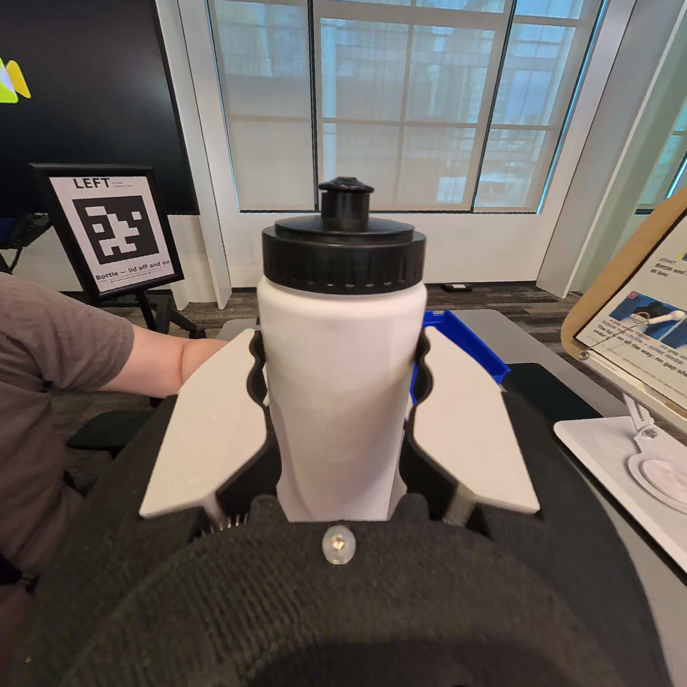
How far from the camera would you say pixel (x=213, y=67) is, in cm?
It's roughly 214.0 centimeters from the lens.

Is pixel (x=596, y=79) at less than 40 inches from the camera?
No

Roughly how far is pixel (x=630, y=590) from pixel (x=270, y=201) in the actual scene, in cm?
Around 303.8 centimeters.

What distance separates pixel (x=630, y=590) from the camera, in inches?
1.9 inches, roughly.

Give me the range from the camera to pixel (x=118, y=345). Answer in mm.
Roughly 372 millimeters from the viewpoint.

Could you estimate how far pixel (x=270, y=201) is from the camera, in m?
I'd say 2.668 meters.

